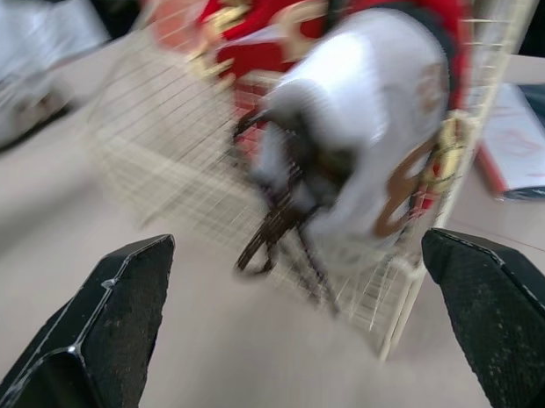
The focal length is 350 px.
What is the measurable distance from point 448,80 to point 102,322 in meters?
0.143

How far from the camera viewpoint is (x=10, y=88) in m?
0.450

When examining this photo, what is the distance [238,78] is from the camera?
20.4 centimetres

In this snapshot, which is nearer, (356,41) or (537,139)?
(356,41)

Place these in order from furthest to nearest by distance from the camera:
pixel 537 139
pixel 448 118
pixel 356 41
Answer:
pixel 537 139, pixel 448 118, pixel 356 41

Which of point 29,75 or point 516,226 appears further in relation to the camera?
point 29,75

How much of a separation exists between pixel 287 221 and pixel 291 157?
0.025m

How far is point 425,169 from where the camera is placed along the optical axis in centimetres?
14.8

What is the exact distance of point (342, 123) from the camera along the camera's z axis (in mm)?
104

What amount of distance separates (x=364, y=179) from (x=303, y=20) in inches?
4.16

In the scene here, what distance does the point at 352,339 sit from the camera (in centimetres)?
22.7

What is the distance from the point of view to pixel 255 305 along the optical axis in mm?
250

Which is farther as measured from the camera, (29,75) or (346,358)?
(29,75)

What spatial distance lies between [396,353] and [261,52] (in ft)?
0.663

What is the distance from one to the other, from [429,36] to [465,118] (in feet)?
0.166

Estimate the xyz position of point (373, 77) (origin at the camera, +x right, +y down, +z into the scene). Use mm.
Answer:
(32, -40, 106)

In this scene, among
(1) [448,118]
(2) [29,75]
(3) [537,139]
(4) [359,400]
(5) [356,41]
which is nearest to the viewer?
(5) [356,41]

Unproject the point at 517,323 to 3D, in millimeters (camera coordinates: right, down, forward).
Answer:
(47, 23, 64)

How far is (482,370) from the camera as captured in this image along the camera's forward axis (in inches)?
2.93

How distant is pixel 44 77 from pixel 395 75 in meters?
0.518

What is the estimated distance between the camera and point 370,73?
106mm

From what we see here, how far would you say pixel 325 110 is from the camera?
103 millimetres

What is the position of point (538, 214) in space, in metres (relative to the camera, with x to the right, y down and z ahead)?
(0.222, 0.009, 0.279)
